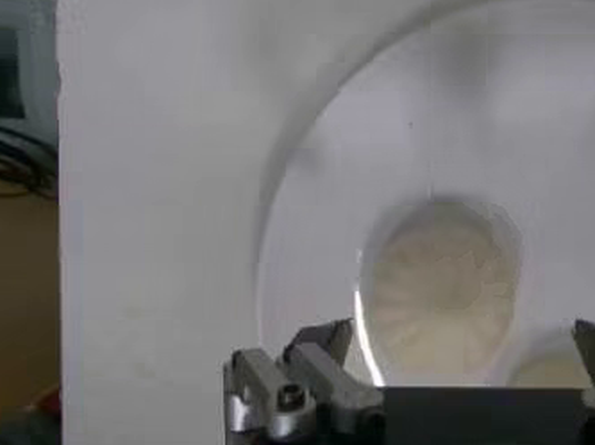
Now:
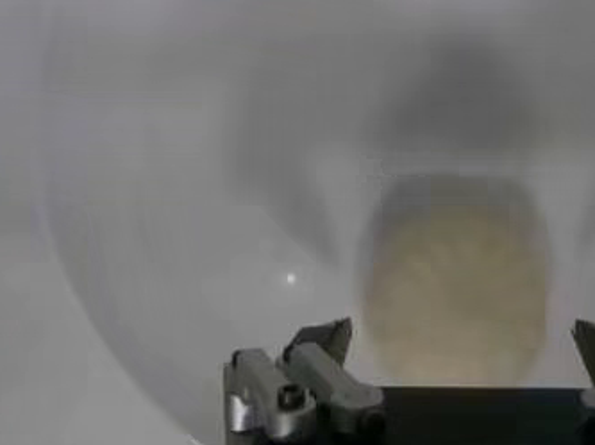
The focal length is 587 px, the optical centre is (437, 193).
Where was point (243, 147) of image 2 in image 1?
[400, 307]
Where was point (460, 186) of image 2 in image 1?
[566, 331]
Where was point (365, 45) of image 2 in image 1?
[492, 225]
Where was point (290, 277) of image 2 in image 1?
hidden
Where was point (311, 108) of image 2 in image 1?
[452, 275]
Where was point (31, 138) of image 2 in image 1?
[241, 303]
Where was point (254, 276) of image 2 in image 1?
hidden
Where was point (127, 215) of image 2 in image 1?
hidden
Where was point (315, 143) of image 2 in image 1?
[454, 302]
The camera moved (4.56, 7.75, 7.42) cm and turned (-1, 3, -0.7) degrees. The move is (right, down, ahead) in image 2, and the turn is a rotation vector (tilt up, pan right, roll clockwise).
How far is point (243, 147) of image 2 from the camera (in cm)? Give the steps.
Same point in image 1: (400, 307)
Lens distortion: small
Without the rotation = (400, 307) rotated by (1, -3, 0.7) degrees = (368, 296)
Shift in y = 296 - 147 = 149 px
Pixels from centre = 296 - 193 = 103 px
Depth = (focal length * move down - pixels from centre * move ahead) / shift = (587 * 7.75 - 103 * 7.42) / 149 = (4549.25 - 764.26) / 149 = 3784.99 / 149 = 25.4 cm
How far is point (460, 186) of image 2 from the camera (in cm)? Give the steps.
Same point in image 1: (566, 331)
Lens distortion: small
Without the rotation = (566, 331) rotated by (1, -3, 0.7) degrees = (532, 320)
Shift in y = 320 - 186 = 134 px
Pixels from centre = 320 - 193 = 127 px
Depth = (focal length * move down - pixels from centre * move ahead) / shift = (587 * 7.75 - 127 * 7.42) / 134 = (4549.25 - 942.34) / 134 = 3606.91 / 134 = 26.9 cm
